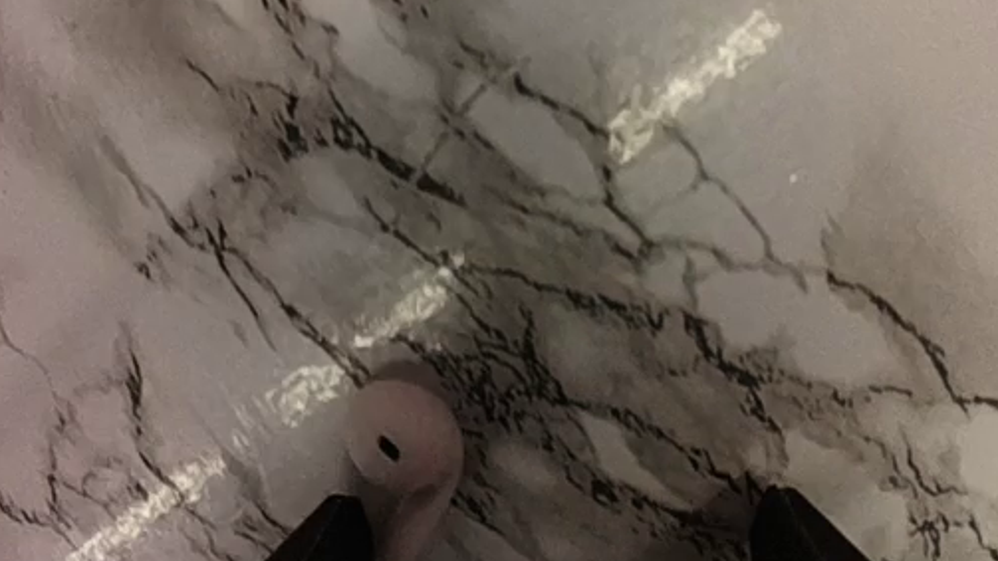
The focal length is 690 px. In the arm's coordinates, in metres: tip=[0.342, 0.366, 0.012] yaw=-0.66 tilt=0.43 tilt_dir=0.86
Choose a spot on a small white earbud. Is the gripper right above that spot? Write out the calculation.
Small white earbud: at (405, 447)
Spot straight below the gripper: (566, 527)
Offset right in the picture ~ -0.023 m
Offset up in the picture ~ 0.015 m
Picture right, in the arm's axes = (cos(yaw), sin(yaw)) = (cos(-0.66), sin(-0.66)) = (0.790, -0.613)
Picture up, in the arm's axes = (-sin(yaw), cos(yaw)) = (0.613, 0.790)
Move = offset right * picture right + offset up * picture up = -0.023 * (0.790, -0.613) + 0.015 * (0.613, 0.790) = (-0.009, 0.026) m
Target = tip + move = (0.342, 0.366) + (-0.009, 0.026) = (0.333, 0.392) m
Length of the move = sqrt((-0.009)**2 + 0.026**2) = 0.028 m
Lined up (within 0.02 m)? 0.028 >= 0.02, so no
